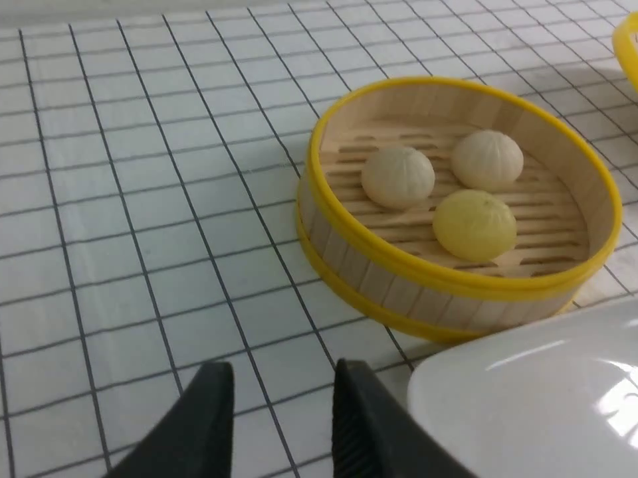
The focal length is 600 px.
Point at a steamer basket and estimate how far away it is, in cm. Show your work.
Pixel: (448, 299)
Endpoints: (306, 170), (609, 254)
Size in the image = √((609 − 306)² + (254 − 170)²) = 314 px
Real size ≈ 19.7 cm
Distance from the camera = focal length × real size ÷ size in the image = 600 × 19.7 ÷ 314 = 37.6 cm
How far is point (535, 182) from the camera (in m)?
0.475
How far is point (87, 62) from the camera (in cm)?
57.8
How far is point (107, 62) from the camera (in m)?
0.581
